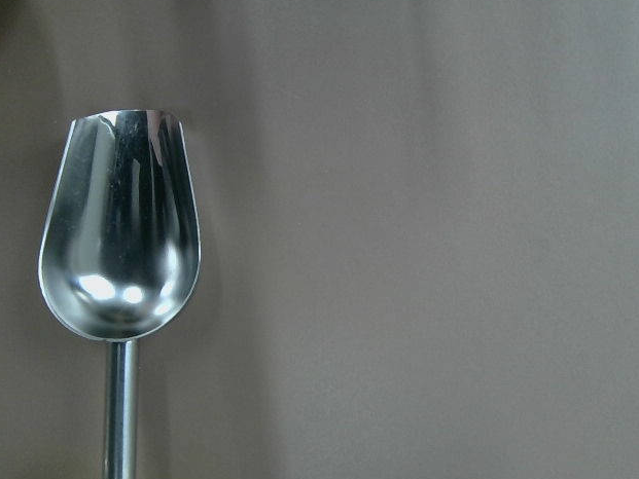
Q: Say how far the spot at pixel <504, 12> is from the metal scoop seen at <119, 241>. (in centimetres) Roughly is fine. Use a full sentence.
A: As the crow flies, the spot at pixel <504, 12> to the metal scoop seen at <119, 241> is 29 cm.
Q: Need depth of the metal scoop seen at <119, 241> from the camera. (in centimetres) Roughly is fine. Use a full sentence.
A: The depth of the metal scoop seen at <119, 241> is 30 cm.
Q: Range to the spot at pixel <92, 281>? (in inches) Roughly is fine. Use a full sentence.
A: The spot at pixel <92, 281> lies at roughly 11 in from the camera.
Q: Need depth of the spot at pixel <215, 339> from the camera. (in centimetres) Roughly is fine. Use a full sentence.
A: Seen from the camera, the spot at pixel <215, 339> lies at a depth of 33 cm.
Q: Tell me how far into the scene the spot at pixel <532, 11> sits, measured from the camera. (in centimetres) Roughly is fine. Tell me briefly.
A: The depth of the spot at pixel <532, 11> is 31 cm.
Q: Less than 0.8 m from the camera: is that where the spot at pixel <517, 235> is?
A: yes
